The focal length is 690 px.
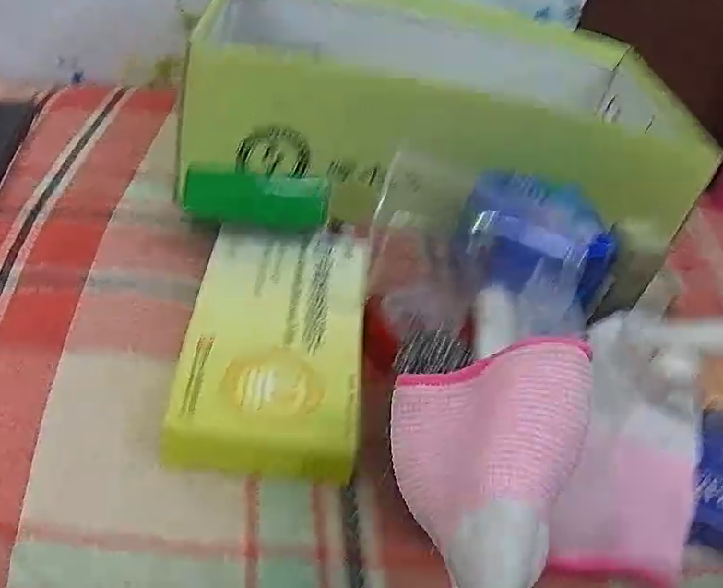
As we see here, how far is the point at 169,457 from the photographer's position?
0.727 feet

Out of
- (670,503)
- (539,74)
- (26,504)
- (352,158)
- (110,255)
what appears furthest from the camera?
(539,74)

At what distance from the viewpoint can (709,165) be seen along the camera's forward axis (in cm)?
33.7

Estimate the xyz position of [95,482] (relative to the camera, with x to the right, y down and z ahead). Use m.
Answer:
(-0.093, 0.059, 0.216)

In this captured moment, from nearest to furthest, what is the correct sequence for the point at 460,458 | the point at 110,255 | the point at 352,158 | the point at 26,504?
the point at 460,458 < the point at 26,504 < the point at 110,255 < the point at 352,158

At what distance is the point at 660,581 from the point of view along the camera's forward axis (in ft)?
0.709

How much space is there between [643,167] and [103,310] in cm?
27.1

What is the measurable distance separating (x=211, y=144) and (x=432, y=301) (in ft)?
0.438

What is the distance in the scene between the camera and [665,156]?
33.1cm

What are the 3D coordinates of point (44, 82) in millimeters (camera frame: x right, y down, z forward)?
(-238, -164, 456)

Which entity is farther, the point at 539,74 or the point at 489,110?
the point at 539,74

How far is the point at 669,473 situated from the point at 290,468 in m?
0.146

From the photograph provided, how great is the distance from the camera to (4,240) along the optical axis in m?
0.301

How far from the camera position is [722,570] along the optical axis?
23.3cm

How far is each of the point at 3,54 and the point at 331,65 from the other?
303mm

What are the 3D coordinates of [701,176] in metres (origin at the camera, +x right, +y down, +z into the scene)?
(0.181, -0.071, 0.342)

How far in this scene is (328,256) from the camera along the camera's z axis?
30.0 centimetres

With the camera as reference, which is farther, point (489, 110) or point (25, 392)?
point (489, 110)

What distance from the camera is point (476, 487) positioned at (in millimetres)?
140

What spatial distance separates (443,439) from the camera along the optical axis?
0.155 metres

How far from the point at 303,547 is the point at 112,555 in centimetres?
6.3

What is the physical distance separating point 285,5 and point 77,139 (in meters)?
0.155

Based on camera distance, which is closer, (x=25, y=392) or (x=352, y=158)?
(x=25, y=392)
